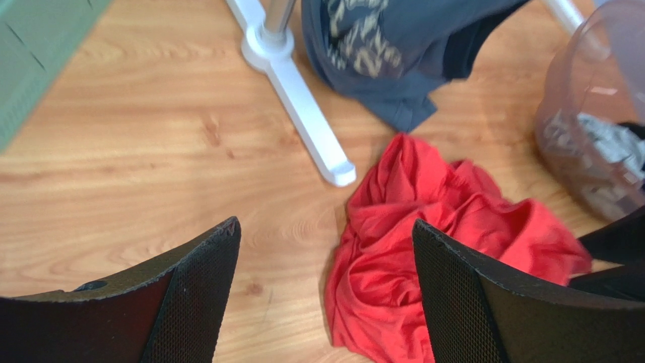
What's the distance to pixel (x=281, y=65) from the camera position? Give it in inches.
That's 14.6in.
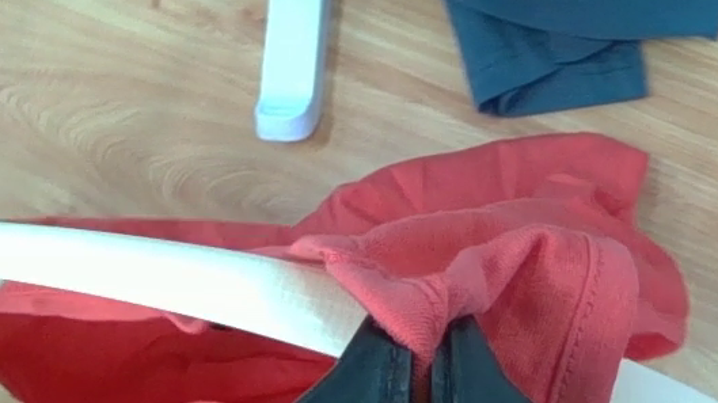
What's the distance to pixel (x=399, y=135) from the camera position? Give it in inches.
That's 18.5in.
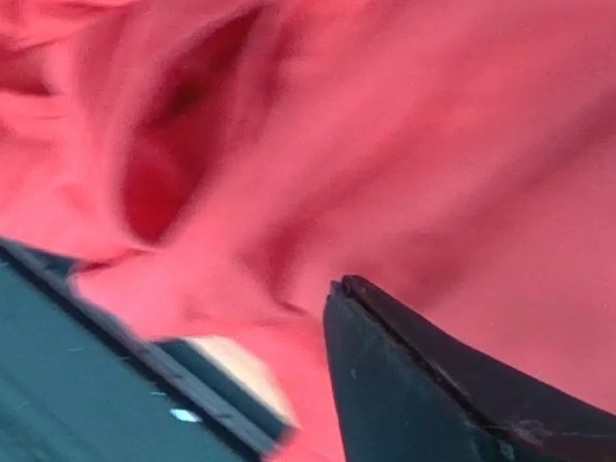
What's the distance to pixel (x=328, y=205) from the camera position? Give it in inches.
That's 7.6in.
